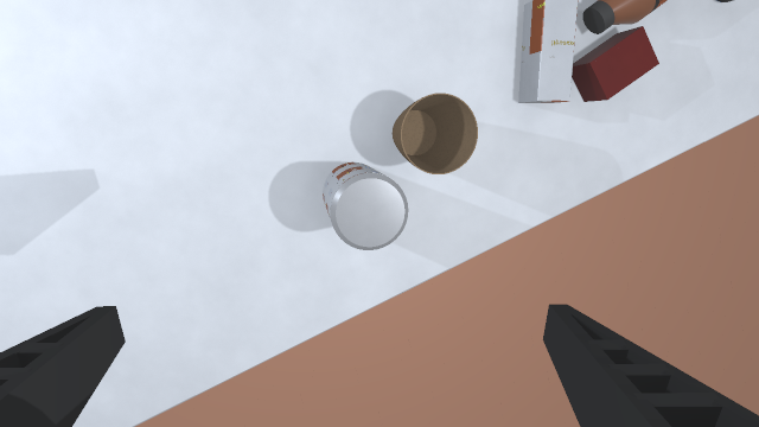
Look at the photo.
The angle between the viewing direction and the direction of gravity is 15 deg.
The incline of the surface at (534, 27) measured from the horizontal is 90 deg.
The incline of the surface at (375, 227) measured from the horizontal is 0 deg.
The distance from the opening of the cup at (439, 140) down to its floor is 8.8 centimetres.
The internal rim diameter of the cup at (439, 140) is 7.0 centimetres.
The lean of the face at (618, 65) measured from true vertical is 90 deg.
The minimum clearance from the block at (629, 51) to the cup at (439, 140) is 15.8 centimetres.
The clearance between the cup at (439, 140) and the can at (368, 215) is 2.4 centimetres.
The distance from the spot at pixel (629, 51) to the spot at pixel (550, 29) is 9.3 centimetres.
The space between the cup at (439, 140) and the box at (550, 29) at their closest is 9.2 centimetres.
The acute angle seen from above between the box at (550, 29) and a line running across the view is 90 deg.
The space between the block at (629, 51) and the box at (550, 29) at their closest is 1.9 centimetres.
